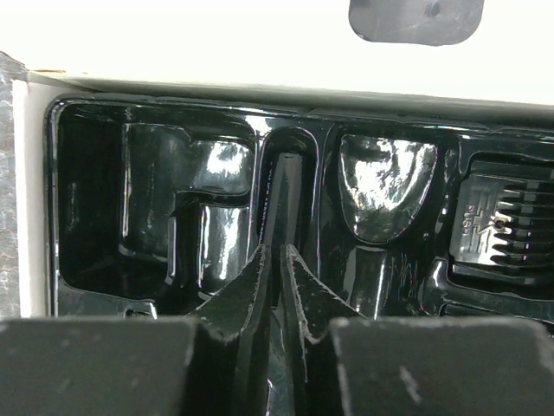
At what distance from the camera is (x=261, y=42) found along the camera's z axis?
145 mm

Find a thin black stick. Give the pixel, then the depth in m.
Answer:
[286,186], 0.162 m

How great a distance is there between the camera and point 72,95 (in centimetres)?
17.6

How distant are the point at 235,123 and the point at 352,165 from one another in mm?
57

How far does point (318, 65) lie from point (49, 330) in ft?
0.43

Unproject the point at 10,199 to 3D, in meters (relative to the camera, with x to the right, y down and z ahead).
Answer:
(-0.187, -0.006, 0.261)

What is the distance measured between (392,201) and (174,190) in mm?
119

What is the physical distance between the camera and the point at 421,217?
0.17 meters

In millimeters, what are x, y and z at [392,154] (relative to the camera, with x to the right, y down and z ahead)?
(51, -24, 165)

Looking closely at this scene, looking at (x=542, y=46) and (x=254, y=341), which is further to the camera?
(x=542, y=46)

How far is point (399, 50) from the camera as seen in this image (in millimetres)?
132

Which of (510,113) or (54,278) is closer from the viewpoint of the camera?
(510,113)

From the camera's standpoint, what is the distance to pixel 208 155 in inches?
8.08

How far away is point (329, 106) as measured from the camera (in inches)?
6.42

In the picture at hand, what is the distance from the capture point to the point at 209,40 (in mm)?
149

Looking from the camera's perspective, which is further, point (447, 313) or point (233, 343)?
point (447, 313)

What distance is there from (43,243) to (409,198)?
181 millimetres

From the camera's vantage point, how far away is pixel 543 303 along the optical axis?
14.1 cm

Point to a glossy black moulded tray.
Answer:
(166, 198)
